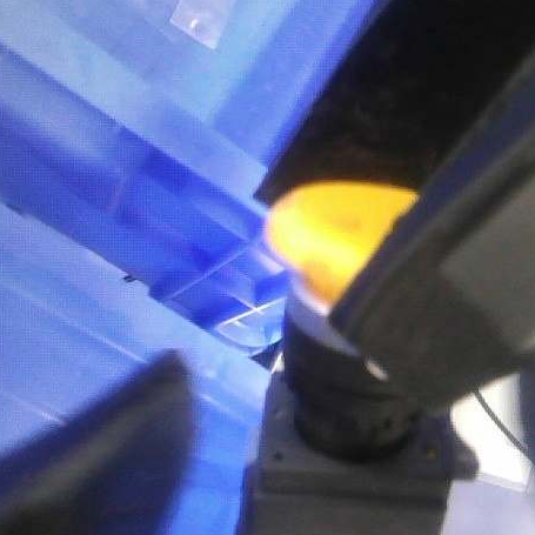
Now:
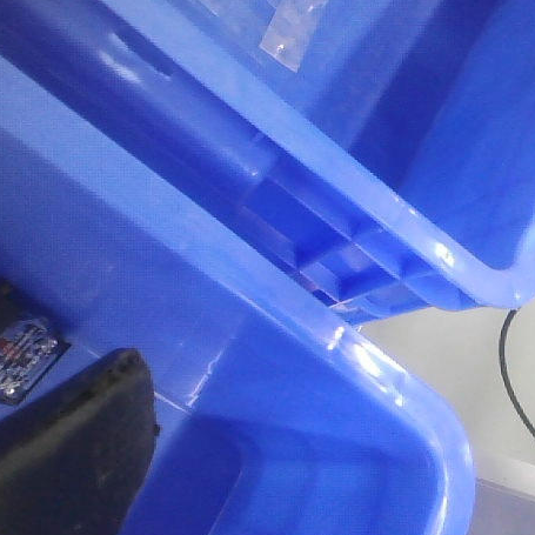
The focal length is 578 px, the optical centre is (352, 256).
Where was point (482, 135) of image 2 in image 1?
hidden
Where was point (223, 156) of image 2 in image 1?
[80, 152]
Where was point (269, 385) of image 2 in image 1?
hidden
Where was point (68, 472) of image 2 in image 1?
on the gripper
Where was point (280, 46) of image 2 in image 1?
[194, 21]
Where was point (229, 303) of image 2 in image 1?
[79, 335]
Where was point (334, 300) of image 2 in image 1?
[252, 305]
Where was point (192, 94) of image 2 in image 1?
[29, 79]
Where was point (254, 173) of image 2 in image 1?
[121, 170]
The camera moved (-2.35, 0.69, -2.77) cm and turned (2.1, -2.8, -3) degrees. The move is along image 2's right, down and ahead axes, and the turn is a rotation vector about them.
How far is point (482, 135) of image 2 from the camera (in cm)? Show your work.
Same point in image 1: hidden, so can't triangulate
Estimated depth ≈ 35.3 cm
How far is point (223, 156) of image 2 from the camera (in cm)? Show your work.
Same point in image 1: (80, 152)
Lens distortion: small
With the camera's turn undone = (80, 152) rotated by (-2.1, 2.8, 3) degrees = (120, 163)
Disparity in x = 120 − 223 = -103 px
Pixels from centre = 120 − 352 = -232 px
Depth = (focal length × move right − pixels from centre × move ahead) / disparity = (578 × (-2.35) − (-232) × (-2.77)) / (-103) = (-1358.3 − 642.64) / (-103) = -2000.94 / (-103) = 19.4 cm
